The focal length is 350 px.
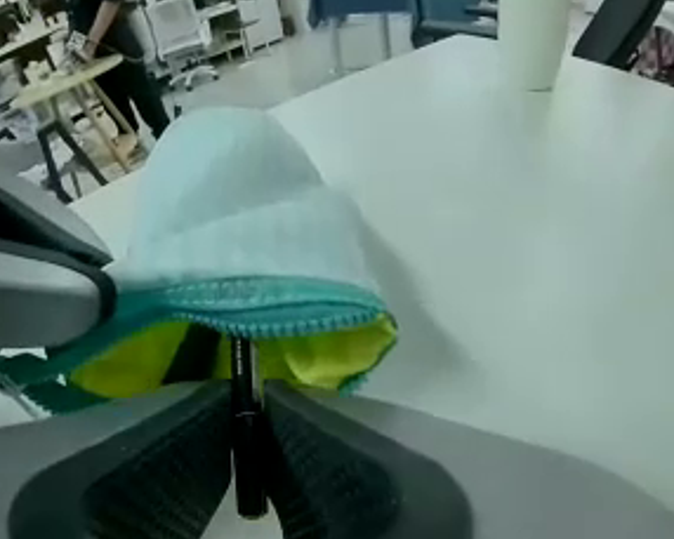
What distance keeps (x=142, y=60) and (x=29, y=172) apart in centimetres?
94.0

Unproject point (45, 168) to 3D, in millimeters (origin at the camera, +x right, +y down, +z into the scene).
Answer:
(-1130, -372, 1057)

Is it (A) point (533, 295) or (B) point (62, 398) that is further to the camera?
(A) point (533, 295)

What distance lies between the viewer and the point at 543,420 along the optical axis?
5.75 inches

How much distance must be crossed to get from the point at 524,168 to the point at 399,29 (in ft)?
11.858

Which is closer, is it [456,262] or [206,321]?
[206,321]

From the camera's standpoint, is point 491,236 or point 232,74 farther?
point 232,74

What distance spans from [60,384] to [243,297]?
77 mm

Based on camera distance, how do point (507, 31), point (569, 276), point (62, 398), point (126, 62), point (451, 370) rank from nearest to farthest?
point (62, 398), point (451, 370), point (569, 276), point (507, 31), point (126, 62)

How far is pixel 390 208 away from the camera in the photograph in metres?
0.245

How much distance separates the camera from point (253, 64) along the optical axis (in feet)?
10.588

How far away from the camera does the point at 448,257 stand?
0.211m

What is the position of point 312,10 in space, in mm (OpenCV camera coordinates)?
(-90, -1706, 1997)

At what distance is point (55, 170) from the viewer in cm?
104.5

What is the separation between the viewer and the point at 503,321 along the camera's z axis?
0.180m

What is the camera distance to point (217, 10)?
3.033 m

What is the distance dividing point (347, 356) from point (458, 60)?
0.464 metres

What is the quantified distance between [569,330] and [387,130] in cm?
22.6

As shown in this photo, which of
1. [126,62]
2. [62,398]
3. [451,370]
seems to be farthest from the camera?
[126,62]

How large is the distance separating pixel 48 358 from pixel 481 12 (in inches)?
56.44

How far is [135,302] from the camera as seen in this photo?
10.3 cm

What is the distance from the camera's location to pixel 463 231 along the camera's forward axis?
0.734 feet

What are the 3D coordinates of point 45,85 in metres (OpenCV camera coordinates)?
(-1.288, -0.810, 1.116)
